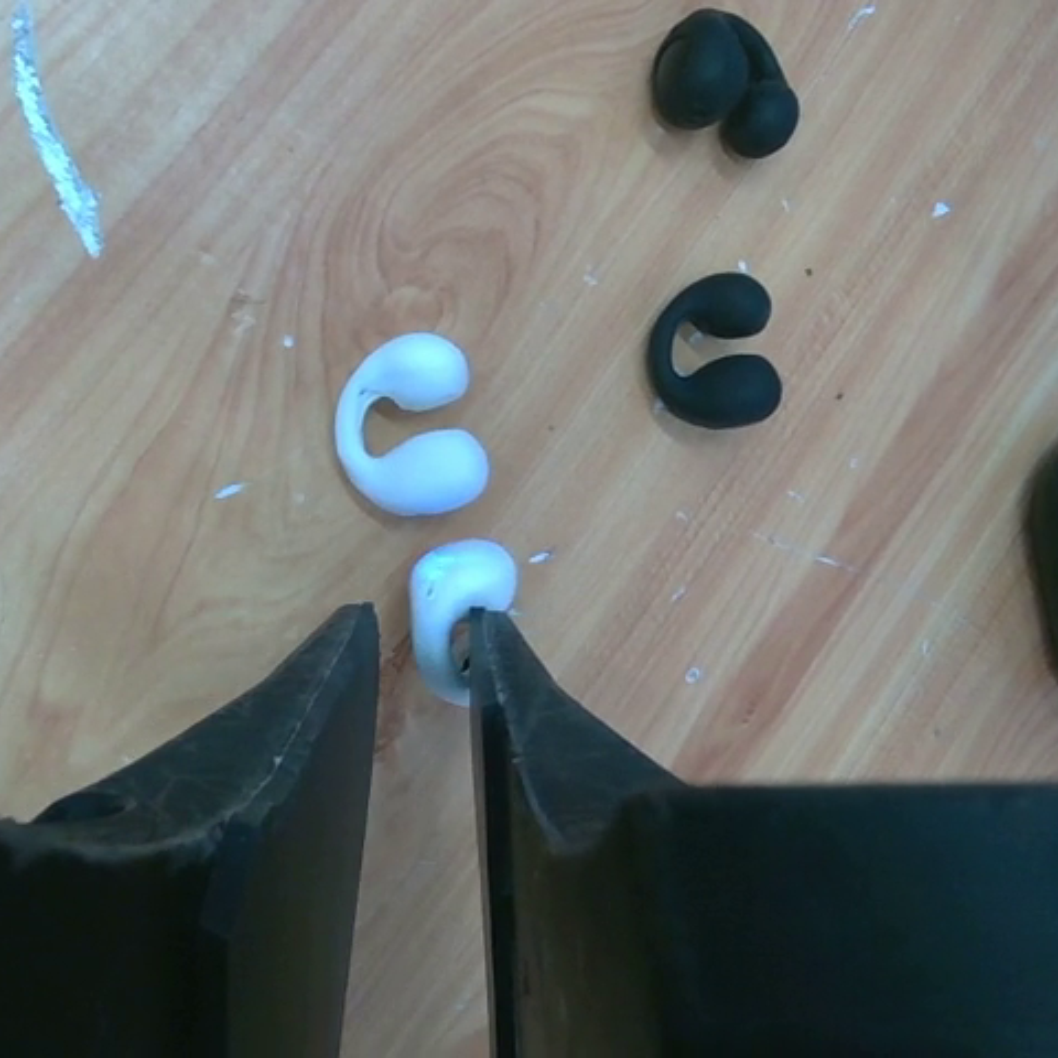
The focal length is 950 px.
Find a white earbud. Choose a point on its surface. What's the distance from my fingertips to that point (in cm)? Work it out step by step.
Where the fingertips would meet: pixel (422, 638), depth ≈ 14.9 cm
White earbud: pixel (426, 474), depth ≈ 14.7 cm
Ahead = object depth − fingertip depth = 14.7 − 14.9 = -0.2 cm
Right of the fingertips ≈ 0.1 cm
Down from the fingertips ≈ -2.5 cm
Total distance = √(ahead² + right² + down²) = √((-0.2)² + 0.1² + (-2.5)²) = 2.5 cm
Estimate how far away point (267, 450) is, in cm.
14.8
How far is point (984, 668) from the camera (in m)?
0.205
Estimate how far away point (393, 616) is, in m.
0.159
